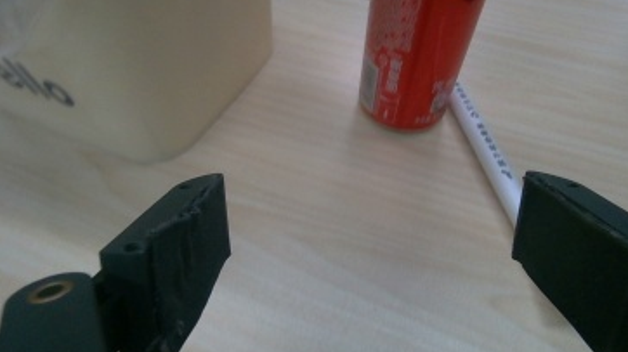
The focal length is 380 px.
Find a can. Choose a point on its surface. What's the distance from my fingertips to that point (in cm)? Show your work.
Where the fingertips would meet: at (367, 186), depth ≈ 11.2 cm
Can: at (417, 35), depth ≈ 18.4 cm
Forward = object depth − fingertip depth = 18.4 − 11.2 = 7.2 cm
Right of the fingertips ≈ 3.0 cm
Down from the fingertips ≈ -7.0 cm
Distance = √(forward² + right² + down²) = √(7.2² + 3.0² + (-7.0)²) = 10.5 cm
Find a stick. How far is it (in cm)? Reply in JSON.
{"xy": [488, 153], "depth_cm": 21.6}
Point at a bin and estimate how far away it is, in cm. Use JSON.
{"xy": [127, 42], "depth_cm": 15.5}
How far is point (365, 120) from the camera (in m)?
0.242
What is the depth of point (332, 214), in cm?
19.8
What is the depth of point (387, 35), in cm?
19.1
